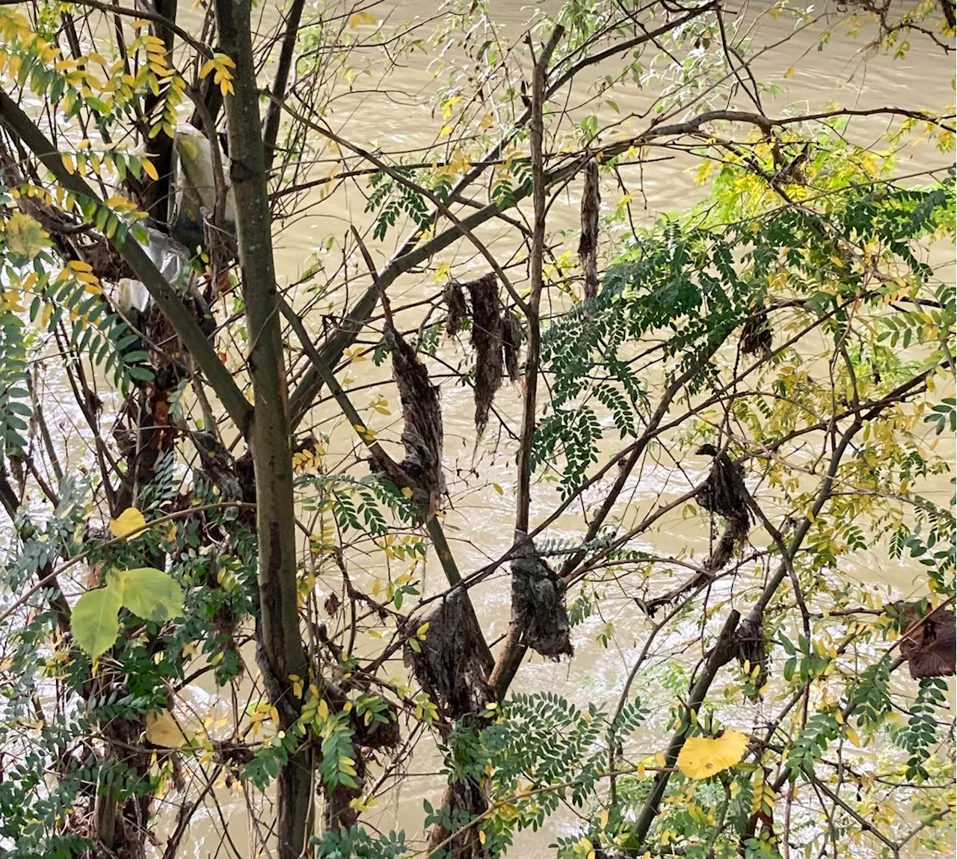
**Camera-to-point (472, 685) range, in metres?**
around 2.66 meters

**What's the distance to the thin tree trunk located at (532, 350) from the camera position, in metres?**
around 2.49 meters

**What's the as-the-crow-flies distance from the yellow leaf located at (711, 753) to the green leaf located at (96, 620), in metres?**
around 1.07 meters

